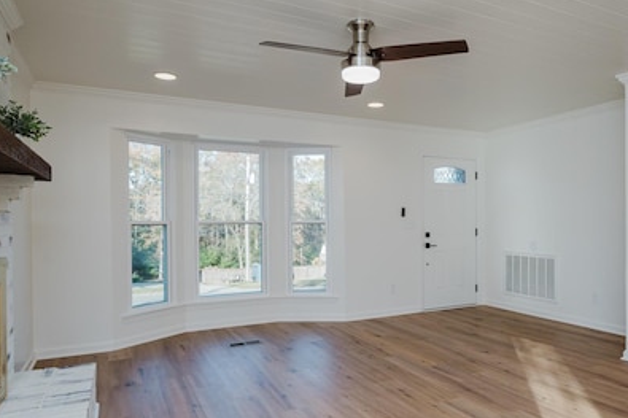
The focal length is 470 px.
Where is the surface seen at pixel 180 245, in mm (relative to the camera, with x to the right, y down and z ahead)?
(-1411, 409, 5136)

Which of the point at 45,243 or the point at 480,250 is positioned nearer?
the point at 45,243

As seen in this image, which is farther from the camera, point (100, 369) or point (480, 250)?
point (480, 250)

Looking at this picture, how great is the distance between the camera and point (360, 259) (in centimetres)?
570

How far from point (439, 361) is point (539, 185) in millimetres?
2959

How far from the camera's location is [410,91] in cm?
449

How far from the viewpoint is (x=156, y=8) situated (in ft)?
9.62

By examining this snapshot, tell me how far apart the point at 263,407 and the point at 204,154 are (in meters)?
3.11

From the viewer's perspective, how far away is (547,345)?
4284 millimetres

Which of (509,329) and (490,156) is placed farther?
(490,156)

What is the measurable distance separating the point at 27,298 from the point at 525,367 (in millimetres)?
4146

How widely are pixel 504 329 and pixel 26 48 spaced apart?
4.97m

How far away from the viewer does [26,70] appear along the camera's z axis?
3901 millimetres

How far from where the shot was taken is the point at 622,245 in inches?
185

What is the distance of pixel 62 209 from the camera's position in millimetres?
4356

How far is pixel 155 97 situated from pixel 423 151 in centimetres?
327

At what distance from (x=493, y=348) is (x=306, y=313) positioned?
7.38 feet

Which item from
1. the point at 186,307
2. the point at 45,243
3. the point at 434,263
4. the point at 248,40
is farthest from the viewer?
the point at 434,263

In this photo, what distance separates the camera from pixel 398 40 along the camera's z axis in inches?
130

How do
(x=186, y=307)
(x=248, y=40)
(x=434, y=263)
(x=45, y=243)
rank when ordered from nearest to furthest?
(x=248, y=40) → (x=45, y=243) → (x=186, y=307) → (x=434, y=263)

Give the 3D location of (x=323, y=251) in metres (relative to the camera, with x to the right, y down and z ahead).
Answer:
(0.13, 0.54, 5.73)

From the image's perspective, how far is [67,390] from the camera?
2553 millimetres

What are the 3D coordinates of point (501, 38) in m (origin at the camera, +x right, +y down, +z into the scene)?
(1.29, -1.15, 3.25)
